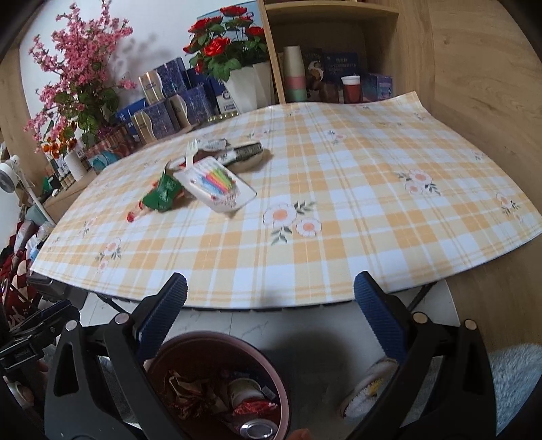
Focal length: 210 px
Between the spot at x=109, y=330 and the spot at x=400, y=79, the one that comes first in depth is the spot at x=109, y=330.
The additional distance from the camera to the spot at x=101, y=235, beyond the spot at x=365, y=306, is eight inches.
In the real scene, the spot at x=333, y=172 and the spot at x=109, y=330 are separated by twelve inches, point to point.
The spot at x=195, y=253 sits nine inches from the camera.
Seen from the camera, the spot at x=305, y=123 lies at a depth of eighteen inches.
